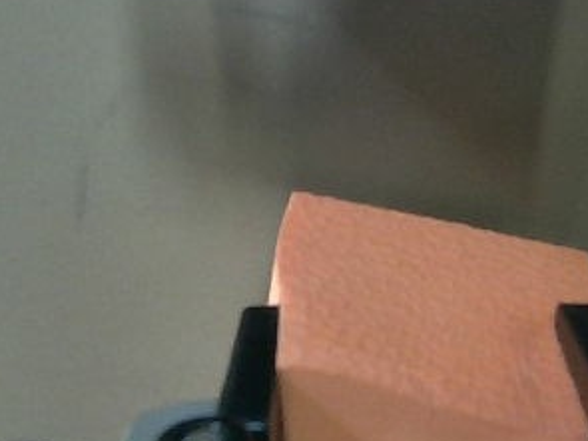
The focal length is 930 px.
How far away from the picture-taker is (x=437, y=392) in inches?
5.44

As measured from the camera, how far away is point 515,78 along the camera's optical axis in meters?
0.182

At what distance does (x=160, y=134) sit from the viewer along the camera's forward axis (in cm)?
19.1

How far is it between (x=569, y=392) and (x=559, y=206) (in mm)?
58

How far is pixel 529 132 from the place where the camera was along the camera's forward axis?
18.6 centimetres

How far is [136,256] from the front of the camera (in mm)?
201

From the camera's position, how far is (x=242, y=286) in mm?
202

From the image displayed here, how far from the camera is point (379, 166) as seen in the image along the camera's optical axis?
19.0cm

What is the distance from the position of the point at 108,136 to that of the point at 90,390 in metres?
0.059

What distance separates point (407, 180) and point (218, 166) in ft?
0.128

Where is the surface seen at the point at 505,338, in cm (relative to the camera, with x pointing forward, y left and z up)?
(15.0, -3.4, -1.9)

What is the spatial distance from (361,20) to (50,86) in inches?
2.51

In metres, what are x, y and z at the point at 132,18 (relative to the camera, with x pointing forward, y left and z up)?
(0.183, 0.032, 0.040)

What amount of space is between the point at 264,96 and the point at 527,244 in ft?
0.194

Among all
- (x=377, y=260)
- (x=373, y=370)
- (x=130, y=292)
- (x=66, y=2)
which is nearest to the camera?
(x=373, y=370)

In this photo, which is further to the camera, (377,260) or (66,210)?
(66,210)

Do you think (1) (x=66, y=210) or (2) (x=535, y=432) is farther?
(1) (x=66, y=210)

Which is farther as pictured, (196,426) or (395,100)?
(395,100)

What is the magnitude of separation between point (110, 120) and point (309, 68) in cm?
4.2

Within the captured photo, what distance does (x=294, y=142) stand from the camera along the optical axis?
0.190 m

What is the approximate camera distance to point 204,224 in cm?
19.8

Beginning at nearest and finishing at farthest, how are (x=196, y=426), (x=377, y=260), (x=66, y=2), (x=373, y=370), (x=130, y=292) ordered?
(x=196, y=426) < (x=373, y=370) < (x=377, y=260) < (x=66, y=2) < (x=130, y=292)

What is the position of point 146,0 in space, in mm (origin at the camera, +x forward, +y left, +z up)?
(181, 29, 43)
